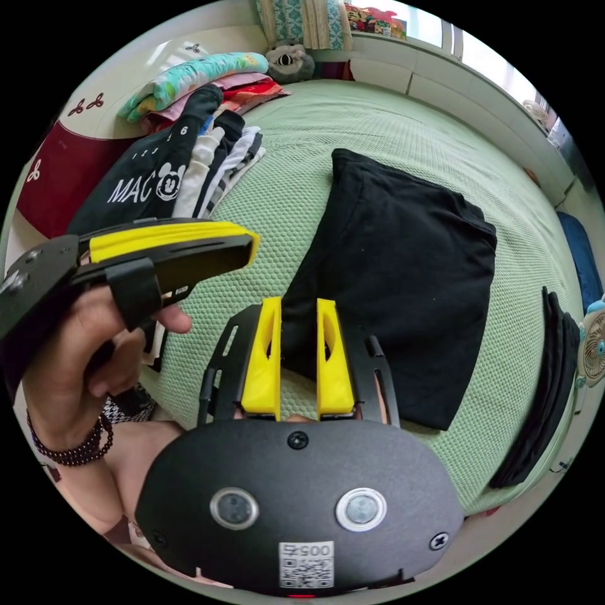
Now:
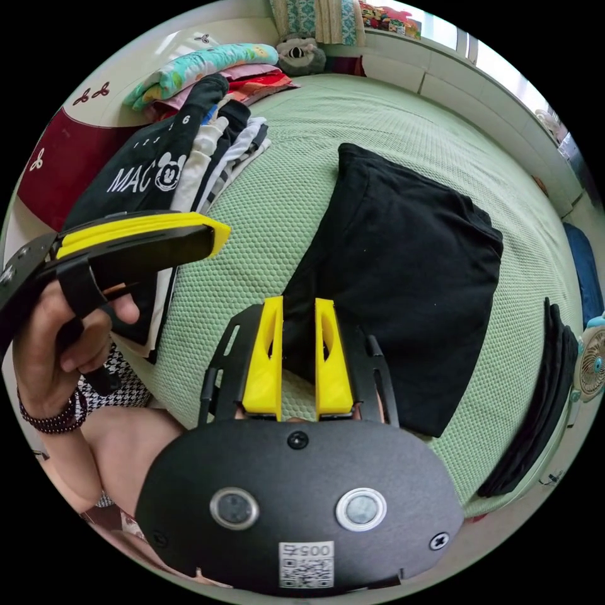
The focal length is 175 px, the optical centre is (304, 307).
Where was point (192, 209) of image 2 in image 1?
[193, 218]
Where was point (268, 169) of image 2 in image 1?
[264, 177]
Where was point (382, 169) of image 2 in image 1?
[375, 172]
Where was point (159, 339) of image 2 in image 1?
[163, 346]
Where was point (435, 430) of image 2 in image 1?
[442, 423]
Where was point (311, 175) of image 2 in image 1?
[307, 181]
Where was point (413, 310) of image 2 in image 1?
[412, 306]
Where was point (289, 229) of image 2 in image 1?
[288, 234]
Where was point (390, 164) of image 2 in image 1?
[382, 167]
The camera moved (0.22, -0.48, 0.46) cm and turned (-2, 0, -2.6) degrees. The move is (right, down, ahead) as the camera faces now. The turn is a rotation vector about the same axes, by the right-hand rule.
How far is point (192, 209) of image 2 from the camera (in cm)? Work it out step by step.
In image 1: (193, 218)
Lens distortion: too large to triangulate
Depth by eye ≈ 16.5 cm
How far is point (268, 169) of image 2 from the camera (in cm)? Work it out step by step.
In image 1: (264, 177)
Lens distortion: too large to triangulate
Depth by eye ≈ 21.5 cm
